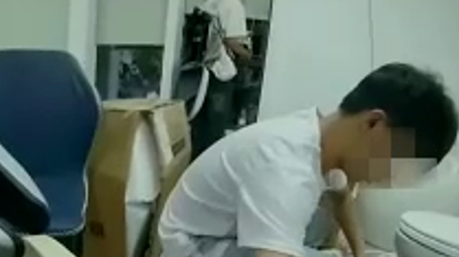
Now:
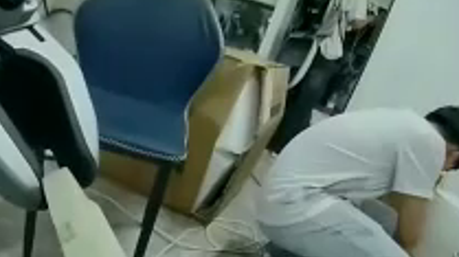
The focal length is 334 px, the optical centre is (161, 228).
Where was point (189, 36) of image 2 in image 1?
[66, 102]
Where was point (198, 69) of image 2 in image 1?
[84, 131]
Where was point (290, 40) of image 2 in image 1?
[183, 73]
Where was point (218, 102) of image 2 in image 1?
[115, 157]
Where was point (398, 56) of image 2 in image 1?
[291, 57]
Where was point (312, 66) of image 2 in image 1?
[210, 92]
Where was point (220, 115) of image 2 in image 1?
[121, 169]
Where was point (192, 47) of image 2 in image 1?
[72, 111]
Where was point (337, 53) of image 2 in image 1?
[230, 73]
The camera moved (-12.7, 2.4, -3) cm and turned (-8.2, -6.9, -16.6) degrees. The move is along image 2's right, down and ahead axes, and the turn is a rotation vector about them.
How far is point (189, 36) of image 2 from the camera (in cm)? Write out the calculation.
Same point in image 1: (66, 102)
Lens distortion: too large to triangulate
Depth by eye ≈ 98.5 cm
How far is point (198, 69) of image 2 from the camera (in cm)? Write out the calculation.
Same point in image 1: (84, 131)
Lens distortion: too large to triangulate
Depth by eye ≈ 102.2 cm
